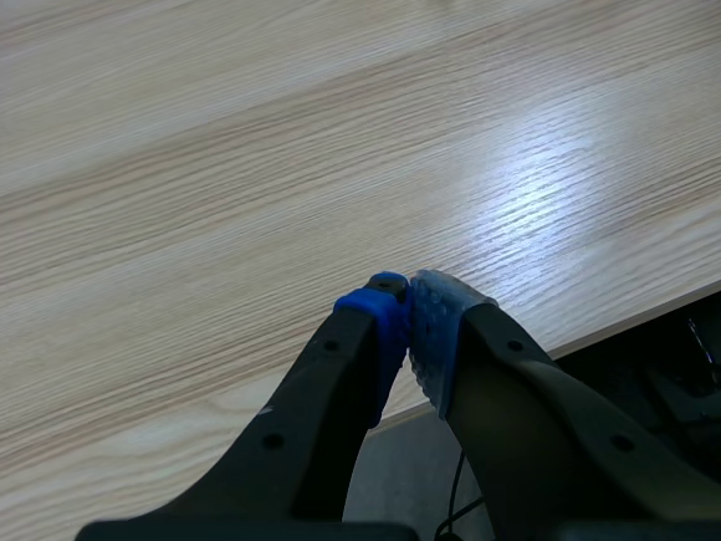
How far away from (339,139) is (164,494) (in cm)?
19.1

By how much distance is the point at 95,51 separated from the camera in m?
0.35

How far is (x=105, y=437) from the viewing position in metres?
0.21

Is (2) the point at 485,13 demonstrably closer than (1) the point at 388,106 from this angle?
No

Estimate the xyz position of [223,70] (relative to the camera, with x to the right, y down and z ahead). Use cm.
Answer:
(-9.0, -13.1, 32.0)

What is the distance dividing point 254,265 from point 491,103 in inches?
6.16

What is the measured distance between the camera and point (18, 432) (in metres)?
0.21

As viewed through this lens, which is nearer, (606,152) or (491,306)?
(491,306)

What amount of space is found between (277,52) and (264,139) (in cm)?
7.8

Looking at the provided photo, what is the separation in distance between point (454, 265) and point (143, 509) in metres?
0.16

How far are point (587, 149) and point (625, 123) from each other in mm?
28

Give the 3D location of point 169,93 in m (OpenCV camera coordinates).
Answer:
(-0.123, -0.114, 0.316)

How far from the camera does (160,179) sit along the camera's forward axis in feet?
0.91

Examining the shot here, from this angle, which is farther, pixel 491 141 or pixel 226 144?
pixel 226 144

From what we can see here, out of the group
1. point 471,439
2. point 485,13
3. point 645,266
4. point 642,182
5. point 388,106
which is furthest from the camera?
point 485,13

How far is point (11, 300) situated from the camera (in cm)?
25.1

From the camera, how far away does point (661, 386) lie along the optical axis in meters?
0.38

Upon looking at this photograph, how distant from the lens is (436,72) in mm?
288

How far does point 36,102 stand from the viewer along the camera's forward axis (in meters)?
0.33

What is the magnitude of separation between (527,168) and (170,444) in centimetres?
20.7

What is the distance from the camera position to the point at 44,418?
0.21 m

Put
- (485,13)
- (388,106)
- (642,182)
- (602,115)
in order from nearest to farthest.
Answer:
(642,182)
(602,115)
(388,106)
(485,13)

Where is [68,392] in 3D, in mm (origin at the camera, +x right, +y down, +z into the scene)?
(-131, 55, 219)
